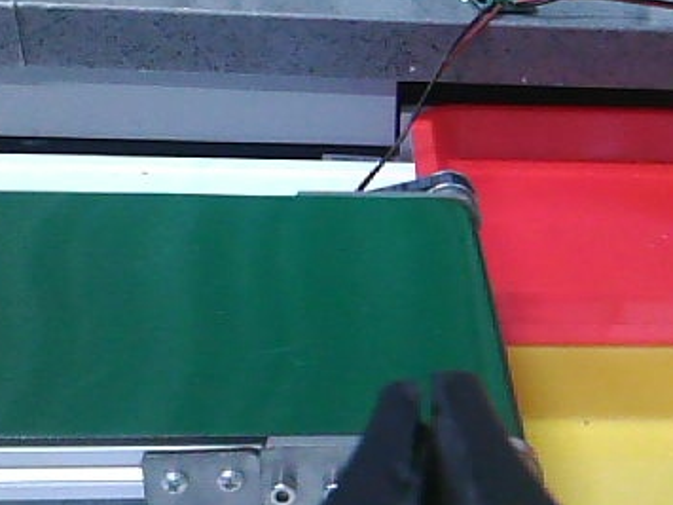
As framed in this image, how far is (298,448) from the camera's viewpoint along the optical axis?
27.2 cm

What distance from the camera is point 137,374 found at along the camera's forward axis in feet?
0.99

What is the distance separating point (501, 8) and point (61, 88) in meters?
0.27

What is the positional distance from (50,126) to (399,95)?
0.22 meters

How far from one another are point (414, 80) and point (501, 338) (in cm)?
27.8

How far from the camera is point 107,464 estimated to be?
0.28m

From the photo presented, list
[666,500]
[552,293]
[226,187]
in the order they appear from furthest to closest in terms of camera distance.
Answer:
[226,187] > [552,293] > [666,500]

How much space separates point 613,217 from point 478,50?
0.420ft

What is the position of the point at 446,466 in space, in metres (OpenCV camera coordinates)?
(0.011, 0.021, 0.091)

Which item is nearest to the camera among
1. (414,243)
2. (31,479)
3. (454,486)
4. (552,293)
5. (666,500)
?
(454,486)

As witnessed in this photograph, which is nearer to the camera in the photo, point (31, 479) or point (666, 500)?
point (31, 479)

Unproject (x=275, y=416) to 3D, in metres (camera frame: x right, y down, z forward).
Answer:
(-0.018, 0.048, 0.282)

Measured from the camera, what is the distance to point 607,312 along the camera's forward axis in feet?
1.45

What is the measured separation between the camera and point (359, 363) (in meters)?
0.30

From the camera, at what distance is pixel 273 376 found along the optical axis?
0.30m

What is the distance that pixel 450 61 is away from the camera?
551 mm

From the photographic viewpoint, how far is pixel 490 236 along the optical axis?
0.51 m

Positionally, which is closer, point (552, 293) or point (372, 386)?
point (372, 386)

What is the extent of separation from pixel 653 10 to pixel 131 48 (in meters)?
0.32

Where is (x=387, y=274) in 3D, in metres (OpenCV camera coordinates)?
(0.019, 0.008, 0.349)

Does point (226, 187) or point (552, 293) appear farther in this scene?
point (226, 187)

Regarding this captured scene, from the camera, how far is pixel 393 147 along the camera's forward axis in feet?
1.97

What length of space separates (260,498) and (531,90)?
1.225ft
